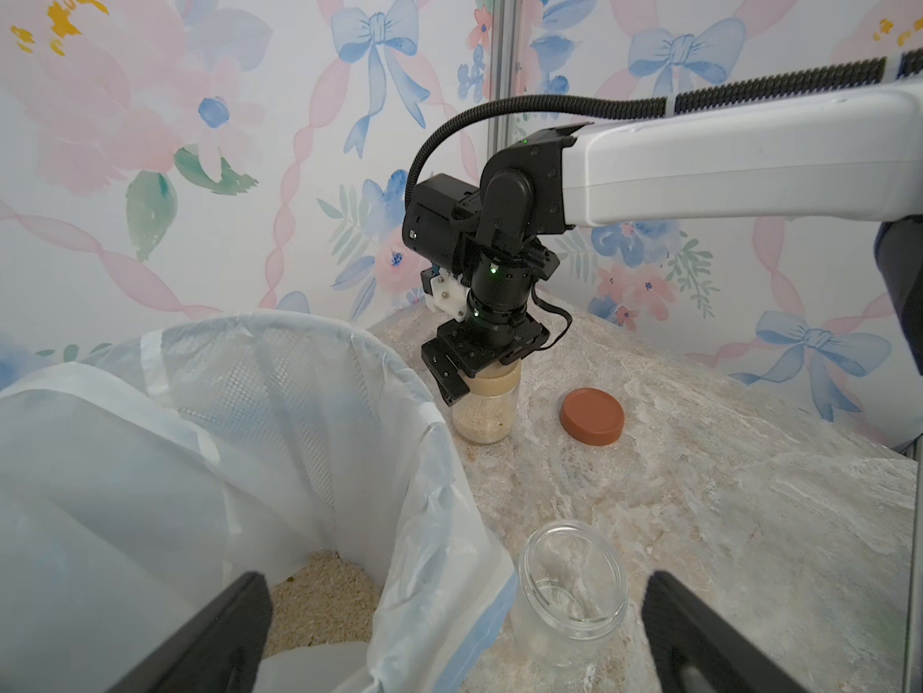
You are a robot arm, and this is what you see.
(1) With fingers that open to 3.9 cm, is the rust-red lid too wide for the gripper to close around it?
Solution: yes
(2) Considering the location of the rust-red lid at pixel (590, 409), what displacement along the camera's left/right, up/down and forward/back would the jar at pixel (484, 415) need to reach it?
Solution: right: 14.4 cm, then up: 0.1 cm, then forward: 4.5 cm
